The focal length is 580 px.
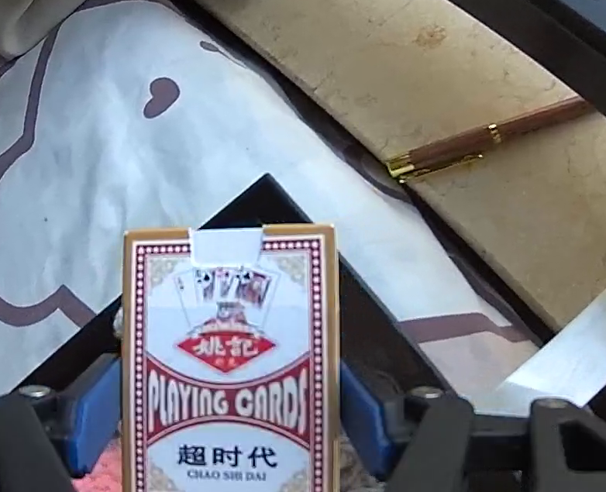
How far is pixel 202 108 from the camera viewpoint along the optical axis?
0.312 meters

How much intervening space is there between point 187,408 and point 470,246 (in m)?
0.212

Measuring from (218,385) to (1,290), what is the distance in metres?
0.243

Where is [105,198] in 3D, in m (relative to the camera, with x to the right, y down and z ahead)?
(-0.109, -0.026, 0.305)

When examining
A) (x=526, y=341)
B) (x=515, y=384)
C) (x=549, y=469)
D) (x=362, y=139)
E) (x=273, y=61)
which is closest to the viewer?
(x=549, y=469)

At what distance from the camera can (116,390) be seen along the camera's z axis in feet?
0.415

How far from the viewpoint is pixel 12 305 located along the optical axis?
0.308 meters

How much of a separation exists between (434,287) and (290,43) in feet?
0.637

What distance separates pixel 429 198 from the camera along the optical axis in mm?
310

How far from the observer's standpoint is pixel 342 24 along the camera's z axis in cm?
35.5

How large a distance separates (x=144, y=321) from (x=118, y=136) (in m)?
0.210

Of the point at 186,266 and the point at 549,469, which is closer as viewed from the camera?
the point at 549,469

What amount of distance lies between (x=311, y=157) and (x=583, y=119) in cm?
15.4

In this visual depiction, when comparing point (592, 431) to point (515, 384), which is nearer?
point (592, 431)

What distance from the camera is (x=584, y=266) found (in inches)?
10.64

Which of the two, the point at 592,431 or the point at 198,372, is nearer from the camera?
the point at 592,431

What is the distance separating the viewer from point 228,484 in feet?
0.417

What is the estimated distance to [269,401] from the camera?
131mm

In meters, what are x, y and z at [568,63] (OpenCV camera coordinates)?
(0.112, -0.074, 0.214)

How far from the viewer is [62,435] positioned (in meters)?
0.095

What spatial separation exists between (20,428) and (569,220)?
0.902 ft

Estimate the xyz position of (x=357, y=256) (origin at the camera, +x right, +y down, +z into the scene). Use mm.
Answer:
(25, 5, 265)

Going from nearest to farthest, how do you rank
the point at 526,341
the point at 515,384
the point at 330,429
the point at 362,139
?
1. the point at 330,429
2. the point at 515,384
3. the point at 526,341
4. the point at 362,139
